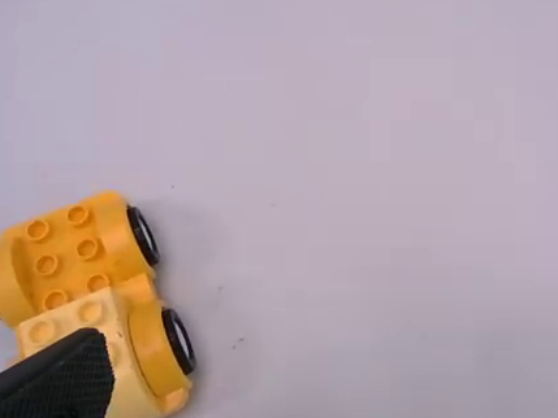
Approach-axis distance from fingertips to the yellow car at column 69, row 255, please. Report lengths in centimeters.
10

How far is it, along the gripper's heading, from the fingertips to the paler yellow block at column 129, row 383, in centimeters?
5

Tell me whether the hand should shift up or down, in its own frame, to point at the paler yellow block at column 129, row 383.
down

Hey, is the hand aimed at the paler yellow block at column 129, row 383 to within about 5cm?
No

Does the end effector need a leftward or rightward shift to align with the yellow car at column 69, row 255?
left

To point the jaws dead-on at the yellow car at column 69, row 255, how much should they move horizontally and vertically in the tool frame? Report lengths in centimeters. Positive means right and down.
[-11, 5]

